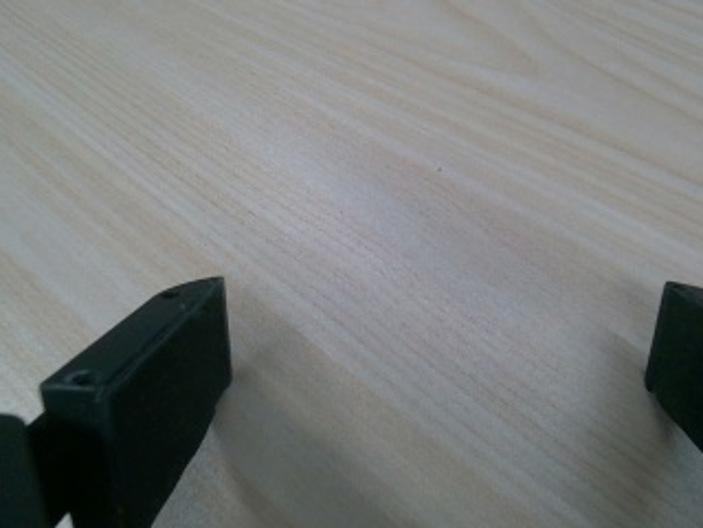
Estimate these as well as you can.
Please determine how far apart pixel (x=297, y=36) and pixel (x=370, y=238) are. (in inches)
3.1 inches
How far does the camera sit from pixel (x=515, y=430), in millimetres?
93 millimetres
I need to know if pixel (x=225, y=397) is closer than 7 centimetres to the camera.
no
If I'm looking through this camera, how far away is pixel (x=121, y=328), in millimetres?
68 millimetres
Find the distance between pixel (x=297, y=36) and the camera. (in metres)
0.152 metres
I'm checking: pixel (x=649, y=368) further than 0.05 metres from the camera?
yes
